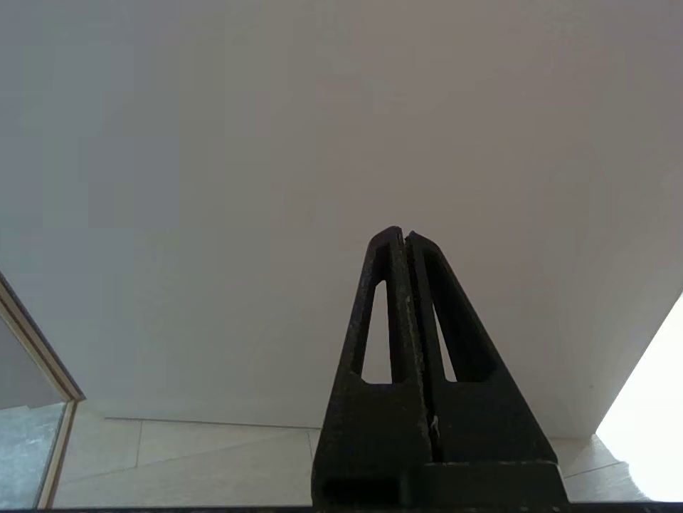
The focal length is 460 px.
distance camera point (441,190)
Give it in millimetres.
The depth of point (441,190) is 510 mm.
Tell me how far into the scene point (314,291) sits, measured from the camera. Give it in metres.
The camera sees point (314,291) at a depth of 0.62 m.
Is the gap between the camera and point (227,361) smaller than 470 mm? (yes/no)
no
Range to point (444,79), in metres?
Seen from the camera, point (444,79) lies at a depth of 0.43 m.
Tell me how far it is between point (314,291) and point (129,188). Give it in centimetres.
Point (314,291) and point (129,188) are 25 cm apart.
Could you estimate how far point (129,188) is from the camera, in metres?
The range from the camera to point (129,188) is 0.53 m.
